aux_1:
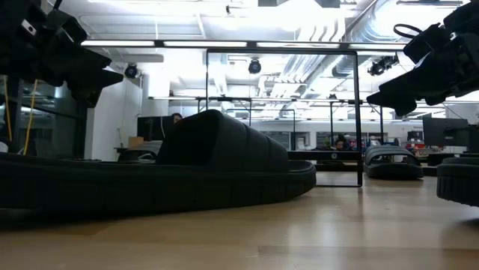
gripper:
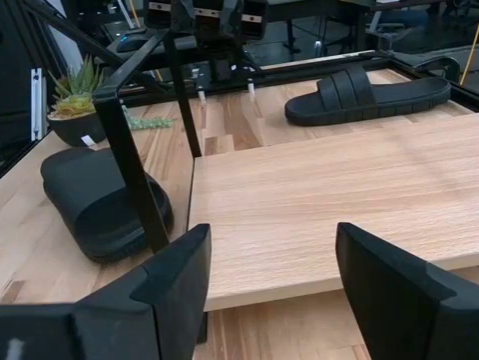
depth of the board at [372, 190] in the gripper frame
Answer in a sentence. Measured from the camera, the board at [372, 190] in the gripper frame is 0.278 m away.
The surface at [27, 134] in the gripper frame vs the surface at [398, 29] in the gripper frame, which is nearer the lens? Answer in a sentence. Of the surface at [27, 134] in the gripper frame and the surface at [398, 29] in the gripper frame, the lower depth value goes to the surface at [27, 134] in the gripper frame.
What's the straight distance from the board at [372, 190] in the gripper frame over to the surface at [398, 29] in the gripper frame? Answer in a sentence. The vector from the board at [372, 190] in the gripper frame to the surface at [398, 29] in the gripper frame has a length of 3.869 m.
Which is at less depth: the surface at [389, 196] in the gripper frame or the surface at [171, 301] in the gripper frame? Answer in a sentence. Of the surface at [389, 196] in the gripper frame and the surface at [171, 301] in the gripper frame, the one in front from the camera's view is the surface at [171, 301] in the gripper frame.
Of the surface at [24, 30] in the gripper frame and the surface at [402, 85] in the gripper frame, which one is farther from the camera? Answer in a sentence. When the surface at [402, 85] in the gripper frame and the surface at [24, 30] in the gripper frame are compared by camera distance, the farther is the surface at [24, 30] in the gripper frame.
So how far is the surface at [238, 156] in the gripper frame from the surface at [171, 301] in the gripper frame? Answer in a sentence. Measured point to point, the surface at [238, 156] in the gripper frame and the surface at [171, 301] in the gripper frame are 0.303 m apart.
